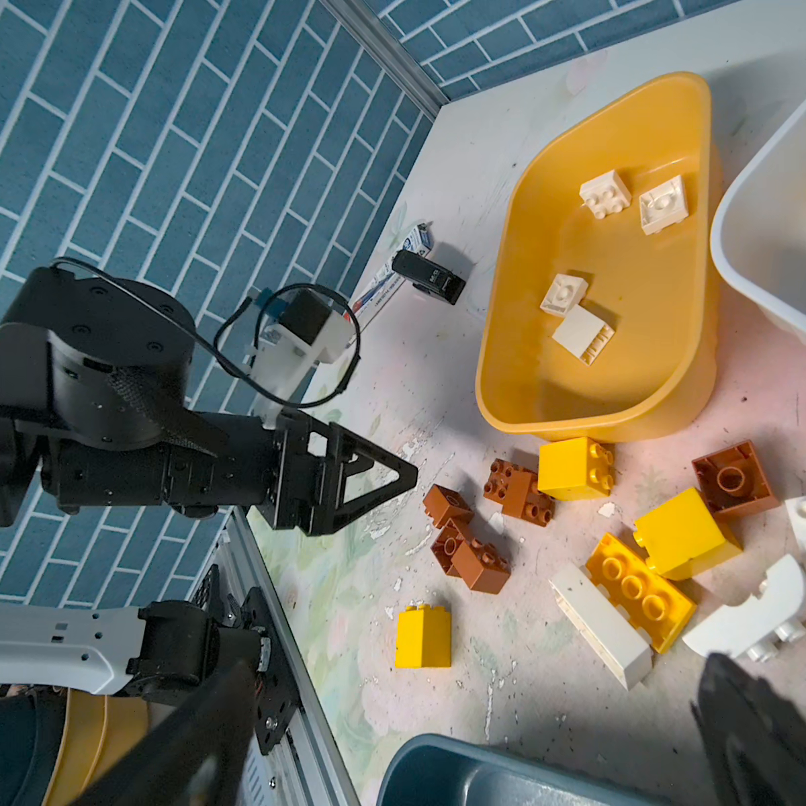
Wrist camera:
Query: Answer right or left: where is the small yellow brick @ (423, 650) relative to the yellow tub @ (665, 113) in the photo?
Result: Left
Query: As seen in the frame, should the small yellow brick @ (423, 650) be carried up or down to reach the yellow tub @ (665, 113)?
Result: Up
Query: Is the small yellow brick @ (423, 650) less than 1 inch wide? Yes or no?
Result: No
